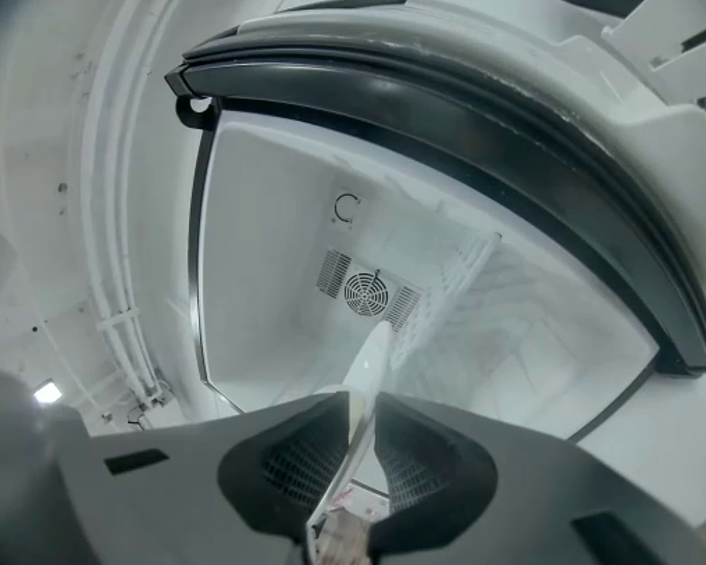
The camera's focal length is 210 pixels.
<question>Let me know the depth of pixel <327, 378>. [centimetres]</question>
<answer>38.7 cm</answer>
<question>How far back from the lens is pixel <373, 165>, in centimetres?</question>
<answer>11.6 cm</answer>
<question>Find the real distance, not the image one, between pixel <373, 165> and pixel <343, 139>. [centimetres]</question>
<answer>2.4 cm</answer>
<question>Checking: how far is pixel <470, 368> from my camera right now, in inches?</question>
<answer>13.2 in</answer>
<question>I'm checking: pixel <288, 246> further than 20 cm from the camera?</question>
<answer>yes</answer>
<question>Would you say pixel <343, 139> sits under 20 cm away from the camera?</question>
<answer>yes</answer>
